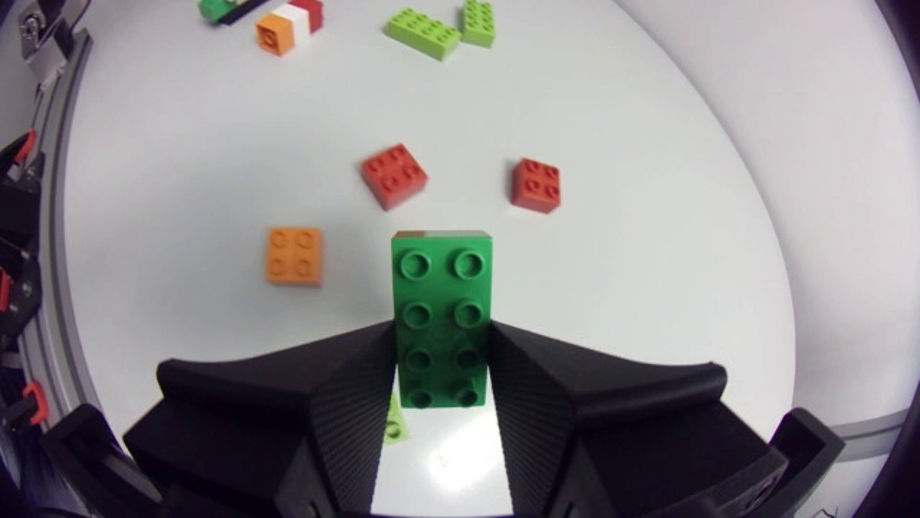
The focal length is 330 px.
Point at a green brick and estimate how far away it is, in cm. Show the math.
Pixel: (442, 311)
Edge pixels: (394, 319), (489, 319)
Apparent size = 489 - 394 = 95 px
Real size ≈ 3.0 cm
Depth = focal length · real size / apparent size = 330 · 3.0 / 95 = 10.4 cm
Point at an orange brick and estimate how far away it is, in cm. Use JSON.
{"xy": [293, 255], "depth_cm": 17.0}
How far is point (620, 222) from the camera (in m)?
0.258
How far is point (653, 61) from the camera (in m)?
0.392
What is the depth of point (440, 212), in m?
0.220
